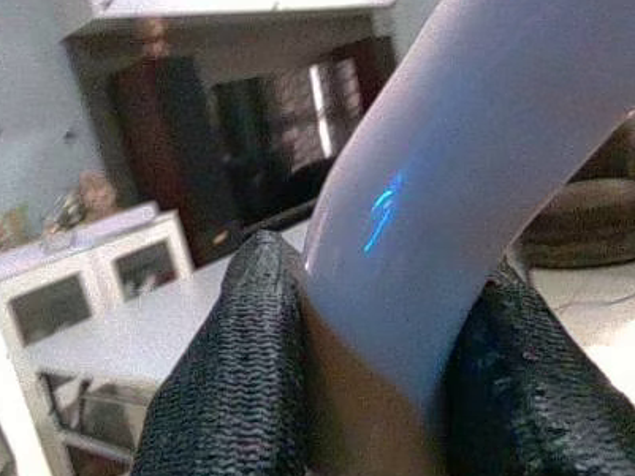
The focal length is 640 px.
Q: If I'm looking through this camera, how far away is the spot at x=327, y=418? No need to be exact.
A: Roughly 8 cm from the viewpoint.
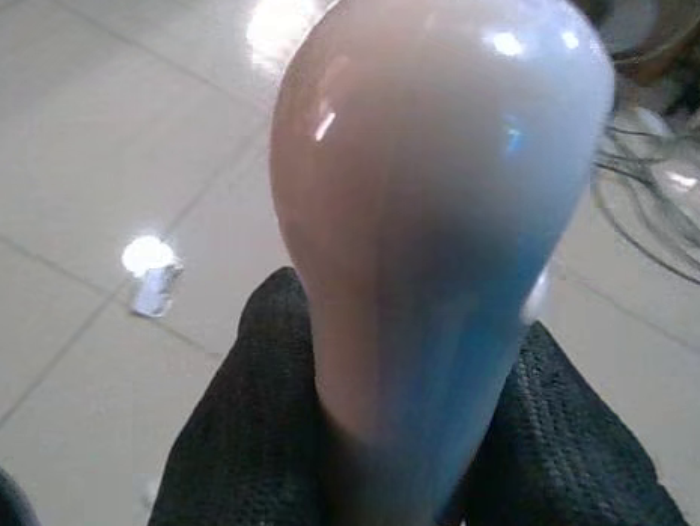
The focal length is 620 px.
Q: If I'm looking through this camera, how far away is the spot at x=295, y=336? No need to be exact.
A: Roughly 7 cm from the viewpoint.
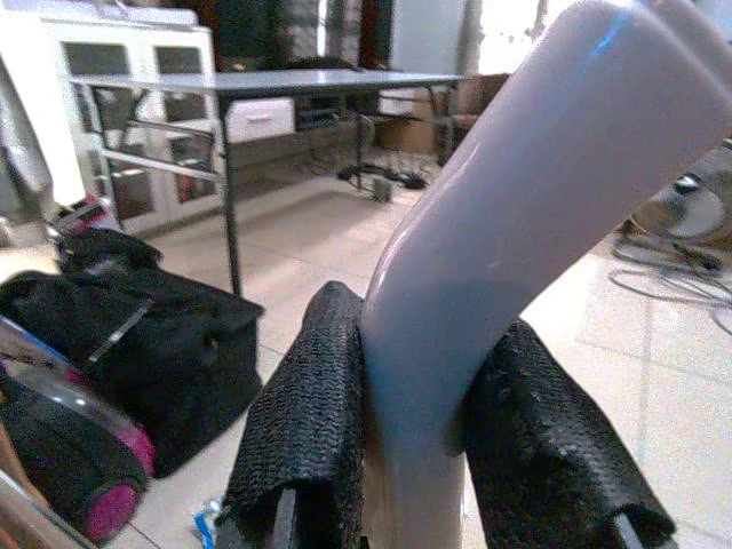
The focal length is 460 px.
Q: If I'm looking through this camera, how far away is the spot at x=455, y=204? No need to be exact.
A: Roughly 7 cm from the viewpoint.
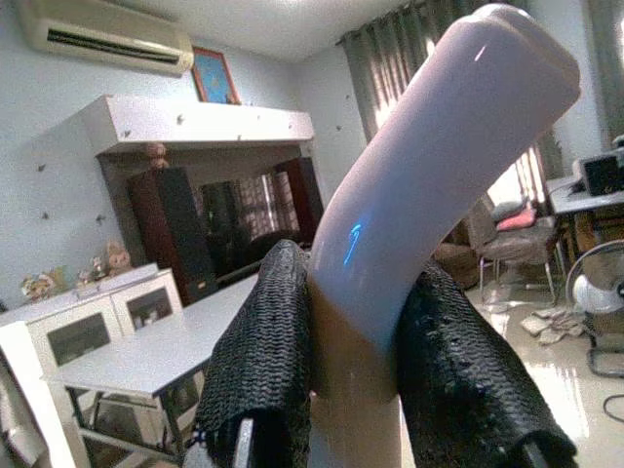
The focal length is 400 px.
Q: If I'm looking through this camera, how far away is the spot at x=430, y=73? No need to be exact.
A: Roughly 7 cm from the viewpoint.
